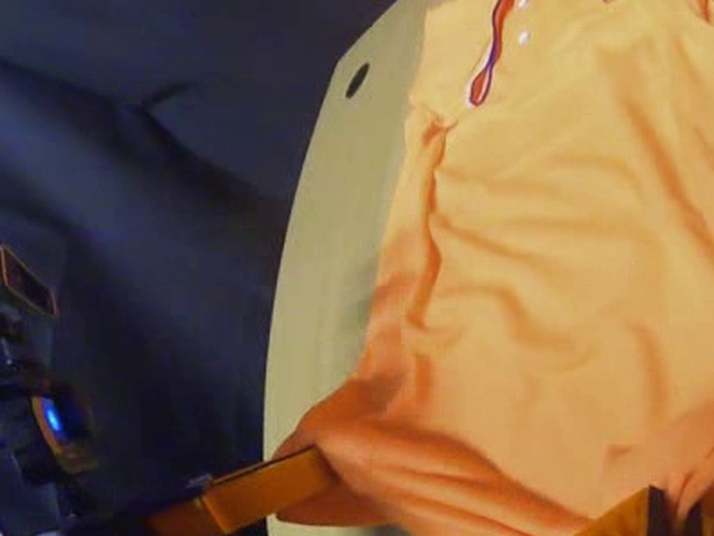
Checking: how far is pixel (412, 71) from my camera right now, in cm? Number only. 55.5
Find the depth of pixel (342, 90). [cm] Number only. 79.7
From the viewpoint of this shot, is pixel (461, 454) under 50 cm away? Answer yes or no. yes
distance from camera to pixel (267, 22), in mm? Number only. 838
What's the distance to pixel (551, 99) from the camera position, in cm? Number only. 29.0
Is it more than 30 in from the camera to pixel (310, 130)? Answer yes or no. yes
